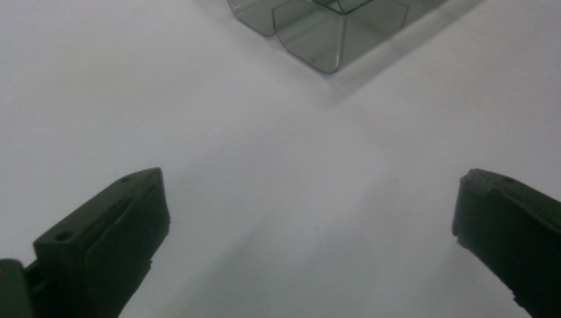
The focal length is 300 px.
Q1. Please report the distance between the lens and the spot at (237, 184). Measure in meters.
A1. 0.149 m

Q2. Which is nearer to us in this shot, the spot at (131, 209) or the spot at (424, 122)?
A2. the spot at (131, 209)

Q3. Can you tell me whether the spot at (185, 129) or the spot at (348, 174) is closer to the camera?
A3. the spot at (348, 174)

